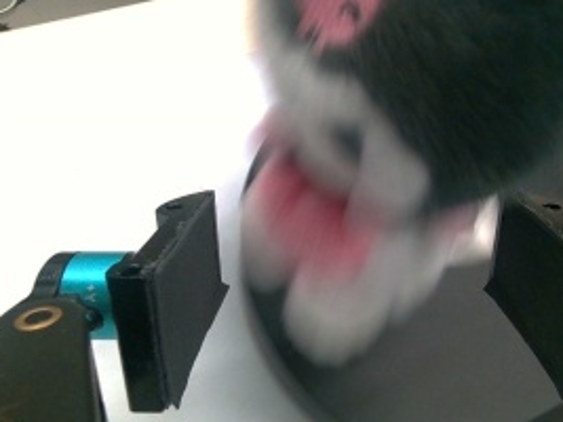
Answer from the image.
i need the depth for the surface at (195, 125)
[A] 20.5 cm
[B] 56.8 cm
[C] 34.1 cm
[A]
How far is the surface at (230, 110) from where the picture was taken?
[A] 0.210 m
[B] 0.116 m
[A]
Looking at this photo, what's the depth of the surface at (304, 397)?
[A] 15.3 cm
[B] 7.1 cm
[A]
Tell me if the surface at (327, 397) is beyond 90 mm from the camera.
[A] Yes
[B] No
[A]
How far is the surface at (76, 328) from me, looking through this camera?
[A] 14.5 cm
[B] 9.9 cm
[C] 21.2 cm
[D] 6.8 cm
[D]
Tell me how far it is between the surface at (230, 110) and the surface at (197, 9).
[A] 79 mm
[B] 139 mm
[A]
